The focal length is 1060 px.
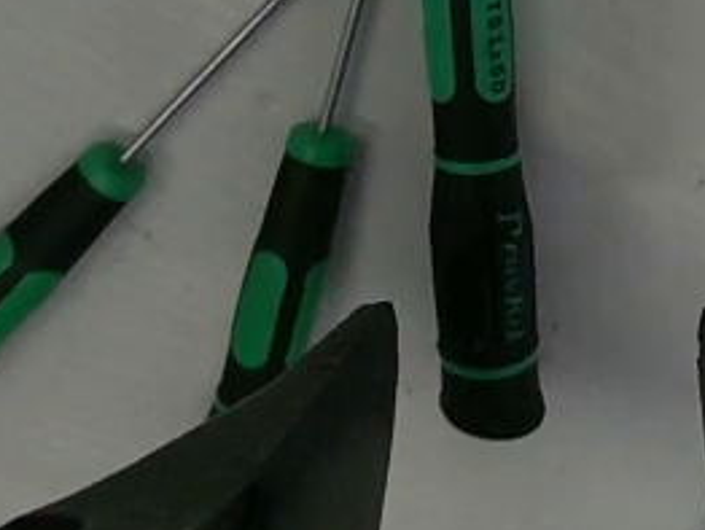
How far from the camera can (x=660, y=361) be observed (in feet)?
0.602

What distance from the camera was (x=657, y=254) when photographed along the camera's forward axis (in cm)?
17.2

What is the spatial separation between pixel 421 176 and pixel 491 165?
0.018m

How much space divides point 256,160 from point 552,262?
2.00 inches

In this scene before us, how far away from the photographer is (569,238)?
0.172 m

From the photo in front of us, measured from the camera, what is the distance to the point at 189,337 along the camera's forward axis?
0.189 meters

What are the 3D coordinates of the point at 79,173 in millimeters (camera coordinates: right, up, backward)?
(-40, 14, -167)

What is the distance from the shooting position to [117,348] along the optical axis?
0.628ft

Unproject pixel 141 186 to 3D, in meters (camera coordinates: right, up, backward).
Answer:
(-0.032, 0.012, -0.171)

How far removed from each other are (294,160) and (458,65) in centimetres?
3.0

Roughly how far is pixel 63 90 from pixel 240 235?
0.035 metres

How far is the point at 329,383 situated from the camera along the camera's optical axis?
0.115 meters

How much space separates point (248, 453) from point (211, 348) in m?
0.094

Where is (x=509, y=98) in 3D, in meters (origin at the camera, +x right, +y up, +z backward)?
(0.023, 0.024, -0.152)

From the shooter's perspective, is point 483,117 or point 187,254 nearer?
point 483,117

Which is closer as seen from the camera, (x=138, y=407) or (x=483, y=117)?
(x=483, y=117)

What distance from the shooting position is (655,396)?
0.615 feet

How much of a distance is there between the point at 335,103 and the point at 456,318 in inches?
1.50

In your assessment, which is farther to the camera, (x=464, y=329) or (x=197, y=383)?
(x=197, y=383)

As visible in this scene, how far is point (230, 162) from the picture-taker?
6.73 inches

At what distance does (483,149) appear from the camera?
153 millimetres
